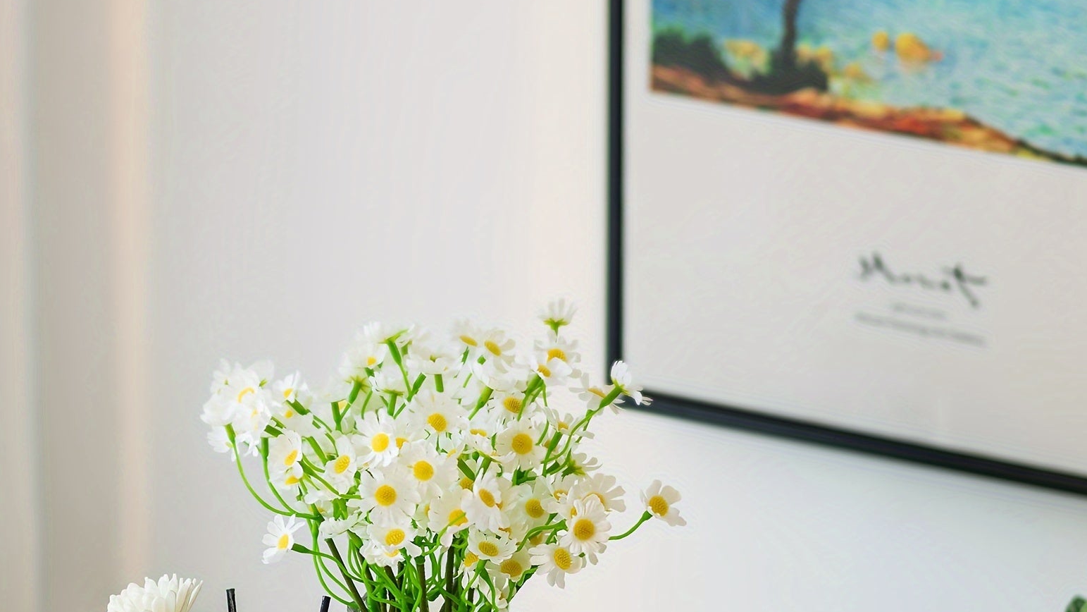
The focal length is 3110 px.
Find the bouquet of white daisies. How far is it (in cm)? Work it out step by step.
Position in the image: (435, 468)
Opposite edges: (215, 447), (675, 493)
Size in pixels = sqrt((675 - 215)^2 + (493 - 447)^2) = 462 px
Actual size: about 18.4 cm
Distance from the camera = focal length * actual size / size in pixels = 3110 * 18.4 / 462 = 123.9 cm
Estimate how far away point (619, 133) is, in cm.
154.6
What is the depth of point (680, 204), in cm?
154.2
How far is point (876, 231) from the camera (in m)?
1.484
